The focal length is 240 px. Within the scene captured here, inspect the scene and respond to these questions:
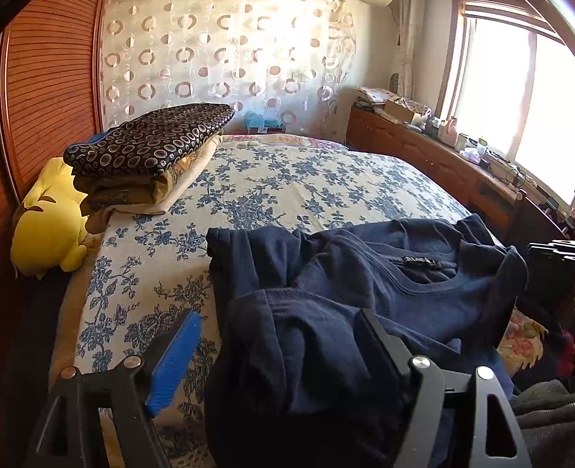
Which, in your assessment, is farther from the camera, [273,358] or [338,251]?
[338,251]

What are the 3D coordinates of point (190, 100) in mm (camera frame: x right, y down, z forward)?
(-806, -1152, 1741)

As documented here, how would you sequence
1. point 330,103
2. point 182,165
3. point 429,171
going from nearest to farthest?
1. point 182,165
2. point 429,171
3. point 330,103

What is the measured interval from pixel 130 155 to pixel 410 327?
1.084 feet

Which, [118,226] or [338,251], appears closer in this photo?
[338,251]

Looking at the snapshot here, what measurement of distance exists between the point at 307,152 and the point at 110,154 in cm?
39.3

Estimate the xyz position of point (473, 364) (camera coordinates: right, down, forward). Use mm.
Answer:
(161, 107, 142)

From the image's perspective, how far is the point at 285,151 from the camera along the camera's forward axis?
498 millimetres

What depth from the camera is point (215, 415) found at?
0.307 ft

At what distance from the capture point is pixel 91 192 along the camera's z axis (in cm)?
26.3

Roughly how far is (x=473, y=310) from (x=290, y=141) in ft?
4.72

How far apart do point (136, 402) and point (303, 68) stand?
235.2 centimetres

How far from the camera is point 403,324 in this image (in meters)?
0.18

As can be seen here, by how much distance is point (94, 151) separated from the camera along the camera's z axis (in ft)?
0.76

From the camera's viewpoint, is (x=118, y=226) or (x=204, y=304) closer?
(x=204, y=304)

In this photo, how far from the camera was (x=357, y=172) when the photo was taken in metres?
0.47

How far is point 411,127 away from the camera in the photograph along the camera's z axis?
5.312 feet

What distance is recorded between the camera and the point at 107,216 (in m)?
0.27

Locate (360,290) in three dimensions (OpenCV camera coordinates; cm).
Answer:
(5.8, 4.4, 18.5)

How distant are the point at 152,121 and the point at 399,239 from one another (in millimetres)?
409

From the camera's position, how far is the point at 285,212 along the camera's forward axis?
314 millimetres

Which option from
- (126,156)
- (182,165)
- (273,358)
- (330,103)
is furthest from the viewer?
(330,103)

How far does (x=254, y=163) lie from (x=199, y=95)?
1820mm
